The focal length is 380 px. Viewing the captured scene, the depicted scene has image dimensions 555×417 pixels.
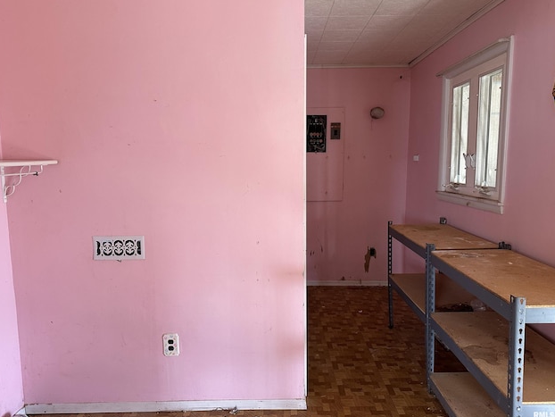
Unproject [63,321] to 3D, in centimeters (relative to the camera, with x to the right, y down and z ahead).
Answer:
(-124, 66, 218)

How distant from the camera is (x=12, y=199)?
6.89 feet

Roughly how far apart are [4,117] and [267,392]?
2140mm

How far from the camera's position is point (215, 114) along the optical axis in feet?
6.78

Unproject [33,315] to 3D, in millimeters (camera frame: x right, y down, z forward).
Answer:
(-1409, 618, 2176)

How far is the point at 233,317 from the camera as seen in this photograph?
2.19m

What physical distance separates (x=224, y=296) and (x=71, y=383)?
3.43 ft

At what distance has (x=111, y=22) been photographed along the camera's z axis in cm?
199

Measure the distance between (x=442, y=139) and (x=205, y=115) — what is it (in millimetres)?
2303

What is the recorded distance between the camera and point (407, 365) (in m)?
2.68

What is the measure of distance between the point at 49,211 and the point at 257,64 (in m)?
1.41

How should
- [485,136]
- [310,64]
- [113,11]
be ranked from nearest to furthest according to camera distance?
1. [113,11]
2. [485,136]
3. [310,64]

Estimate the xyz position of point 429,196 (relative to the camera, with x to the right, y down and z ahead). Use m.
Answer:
(1.49, -0.11, 3.69)

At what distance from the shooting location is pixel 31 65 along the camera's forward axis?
79.6 inches

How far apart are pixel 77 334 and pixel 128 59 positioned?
1582mm

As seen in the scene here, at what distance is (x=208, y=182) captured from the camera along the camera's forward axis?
6.92ft

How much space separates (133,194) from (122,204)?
8cm

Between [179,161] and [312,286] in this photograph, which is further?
[312,286]

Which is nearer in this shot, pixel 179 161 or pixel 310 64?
pixel 179 161

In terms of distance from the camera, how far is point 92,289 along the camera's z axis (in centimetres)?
216

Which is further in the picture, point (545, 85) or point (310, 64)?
point (310, 64)

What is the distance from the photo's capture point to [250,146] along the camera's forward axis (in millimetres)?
2088

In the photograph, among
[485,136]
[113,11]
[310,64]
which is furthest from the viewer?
[310,64]
